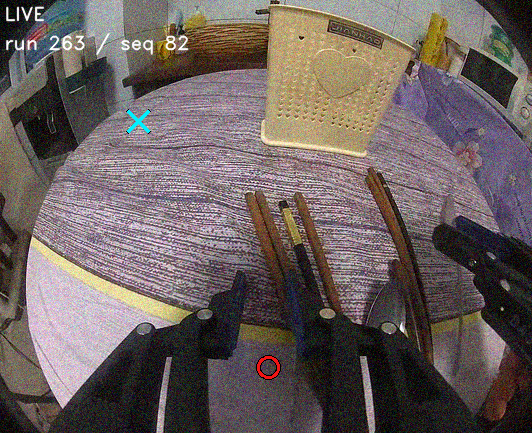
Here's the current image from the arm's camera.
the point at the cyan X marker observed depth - 24.1 centimeters
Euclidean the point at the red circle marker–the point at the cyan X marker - 34.4 centimeters
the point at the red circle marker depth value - 10.0 centimeters
